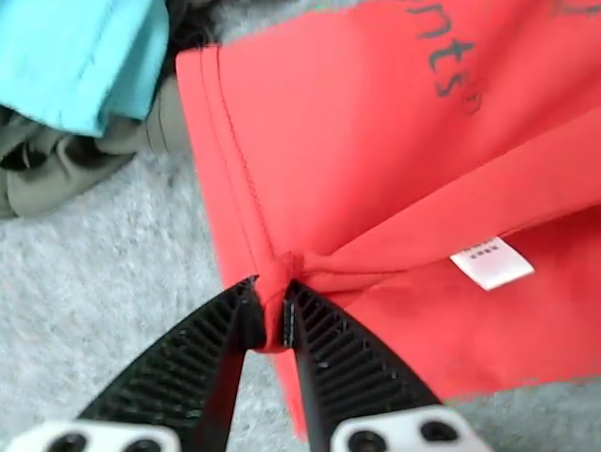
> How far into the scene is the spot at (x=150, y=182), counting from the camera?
0.190 m.
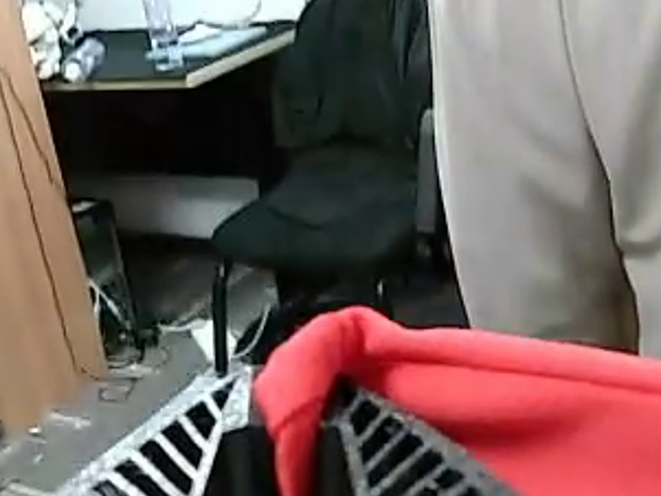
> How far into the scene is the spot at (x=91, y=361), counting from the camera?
2.222 m.
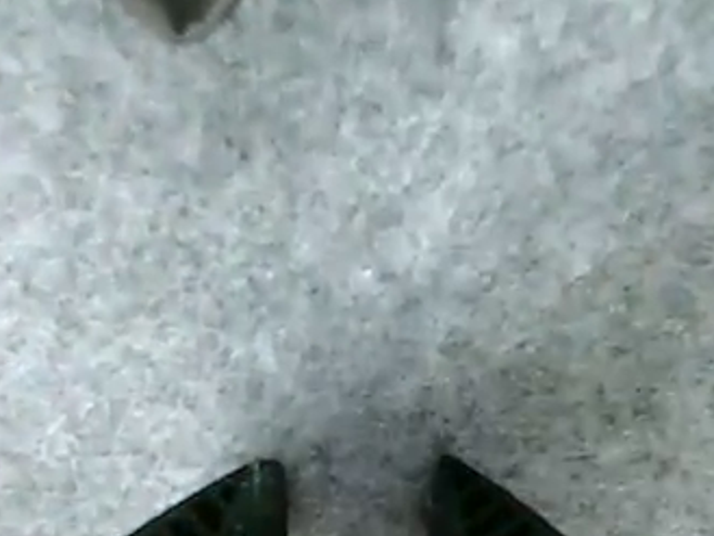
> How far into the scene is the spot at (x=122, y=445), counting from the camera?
0.119 m.
